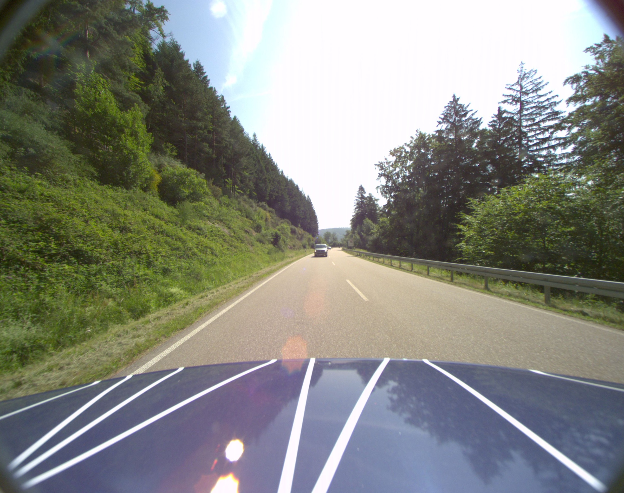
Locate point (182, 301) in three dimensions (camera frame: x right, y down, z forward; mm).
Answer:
(-4608, 1846, 7714)

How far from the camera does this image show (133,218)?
10490mm

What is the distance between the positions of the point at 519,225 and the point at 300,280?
38.4 ft

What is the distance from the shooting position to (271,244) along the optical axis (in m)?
33.3

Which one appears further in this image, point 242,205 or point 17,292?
point 242,205

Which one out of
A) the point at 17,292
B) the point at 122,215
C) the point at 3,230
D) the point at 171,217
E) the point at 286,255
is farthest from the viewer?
the point at 286,255

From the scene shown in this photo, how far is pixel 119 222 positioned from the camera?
29.9 feet

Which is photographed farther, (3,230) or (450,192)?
(450,192)

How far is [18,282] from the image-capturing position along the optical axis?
5.21 metres

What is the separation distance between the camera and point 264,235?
110ft

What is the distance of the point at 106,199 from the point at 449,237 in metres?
43.9

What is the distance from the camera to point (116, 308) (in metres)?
5.99

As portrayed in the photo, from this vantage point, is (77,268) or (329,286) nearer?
(77,268)

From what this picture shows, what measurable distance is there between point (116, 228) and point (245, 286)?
5640 mm

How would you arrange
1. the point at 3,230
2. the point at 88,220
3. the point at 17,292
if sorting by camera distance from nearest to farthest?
the point at 17,292 → the point at 3,230 → the point at 88,220

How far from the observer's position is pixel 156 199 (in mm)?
16926

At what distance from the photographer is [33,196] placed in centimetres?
734

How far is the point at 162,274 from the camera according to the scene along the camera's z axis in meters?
8.80

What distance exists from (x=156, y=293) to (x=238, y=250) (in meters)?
11.9

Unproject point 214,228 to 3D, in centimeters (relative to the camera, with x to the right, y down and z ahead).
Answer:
(-863, -181, 1925)

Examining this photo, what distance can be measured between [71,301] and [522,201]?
1966cm

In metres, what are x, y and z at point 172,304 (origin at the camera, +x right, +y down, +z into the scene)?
(-4.74, 1.86, 7.38)

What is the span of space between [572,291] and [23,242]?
1359 cm
